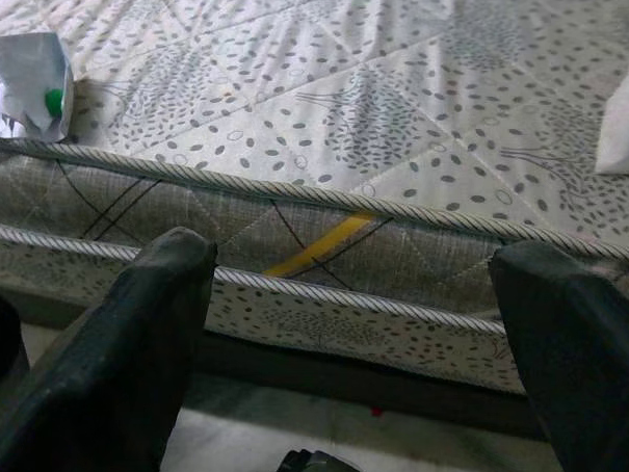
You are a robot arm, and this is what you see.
Along the viewing direction, how far away is pixel [573, 397]? (in metres) Around 0.071 metres
Can you tell how much farther the camera is from pixel [190, 53] than from pixel [388, 129]? (in metres) Around 0.049 metres
Compare the depth of pixel [538, 386] and pixel [378, 251]; which is closer to the camera? Pixel [538, 386]
What's the camera depth reading for pixel [239, 24]? (in metres) Around 0.375 metres
camera to pixel [560, 386] distance pls
(in metres) Around 0.074 metres
how far is pixel [560, 386] from pixel [378, 251] in real life
(in metres) Around 0.203 metres
